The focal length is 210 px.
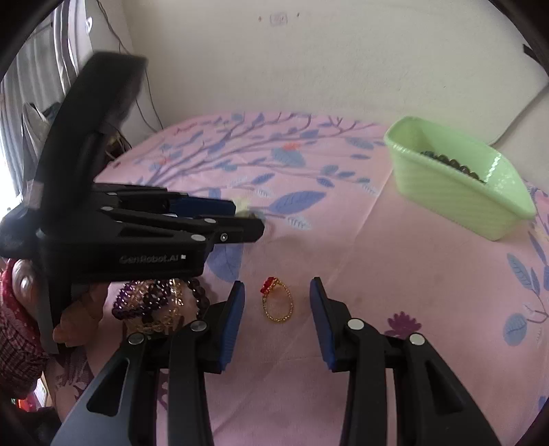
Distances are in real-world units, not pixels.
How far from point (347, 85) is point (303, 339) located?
1.192 feet

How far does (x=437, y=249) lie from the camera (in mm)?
132

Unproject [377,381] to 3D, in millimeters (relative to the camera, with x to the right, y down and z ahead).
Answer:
(32, 46, 48)

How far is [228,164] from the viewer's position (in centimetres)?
26.7

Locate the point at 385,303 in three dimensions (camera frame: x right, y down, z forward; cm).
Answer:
(7.0, 4.4, 11.6)

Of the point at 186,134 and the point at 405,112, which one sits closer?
the point at 405,112

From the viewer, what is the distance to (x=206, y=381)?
10.0cm

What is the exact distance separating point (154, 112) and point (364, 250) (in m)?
0.79

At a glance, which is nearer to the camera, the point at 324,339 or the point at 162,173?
the point at 324,339

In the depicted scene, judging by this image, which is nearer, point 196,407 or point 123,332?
point 196,407

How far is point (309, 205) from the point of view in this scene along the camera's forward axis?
0.19 metres

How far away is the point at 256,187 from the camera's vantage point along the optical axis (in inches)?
8.60

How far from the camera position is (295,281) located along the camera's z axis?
13.9 centimetres

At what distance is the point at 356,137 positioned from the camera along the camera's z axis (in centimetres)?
28.3

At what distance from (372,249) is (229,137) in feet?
1.04

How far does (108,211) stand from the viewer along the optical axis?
0.09 metres

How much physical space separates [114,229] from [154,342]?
0.05 m

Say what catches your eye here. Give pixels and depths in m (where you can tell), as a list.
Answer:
- gold ring (277, 304)
- pink cloth (412, 274): 0.124 m
